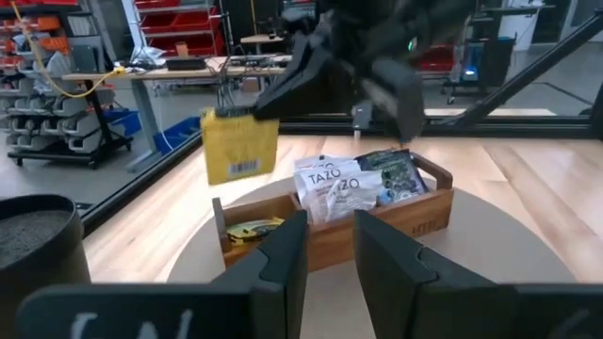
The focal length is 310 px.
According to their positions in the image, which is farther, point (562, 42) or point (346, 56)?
point (562, 42)

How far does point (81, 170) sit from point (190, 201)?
281.0 centimetres

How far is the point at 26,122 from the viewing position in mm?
2561

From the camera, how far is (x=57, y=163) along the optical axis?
2785 millimetres

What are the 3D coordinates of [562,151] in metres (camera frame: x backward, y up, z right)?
(-0.492, 0.034, 0.421)

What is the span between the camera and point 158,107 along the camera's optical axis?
12.201 feet

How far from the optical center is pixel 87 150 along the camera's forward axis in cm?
253.9

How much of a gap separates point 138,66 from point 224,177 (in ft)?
7.822

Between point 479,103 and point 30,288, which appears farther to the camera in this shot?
point 479,103

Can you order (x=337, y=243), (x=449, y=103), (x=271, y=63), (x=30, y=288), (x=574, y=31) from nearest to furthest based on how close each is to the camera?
(x=30, y=288), (x=337, y=243), (x=574, y=31), (x=271, y=63), (x=449, y=103)

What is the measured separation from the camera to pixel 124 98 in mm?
3364

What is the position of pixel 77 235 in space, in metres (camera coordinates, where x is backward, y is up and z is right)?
(-0.241, -0.051, -0.181)

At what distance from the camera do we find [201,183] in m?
0.476

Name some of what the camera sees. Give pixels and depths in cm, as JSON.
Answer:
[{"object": "yellow tea packet", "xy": [242, 148], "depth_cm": 25.7}]

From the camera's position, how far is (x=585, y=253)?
0.965 feet

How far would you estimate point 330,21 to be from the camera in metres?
0.251

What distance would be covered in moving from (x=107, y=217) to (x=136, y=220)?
0.041m

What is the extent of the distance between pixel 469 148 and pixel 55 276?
1.860ft
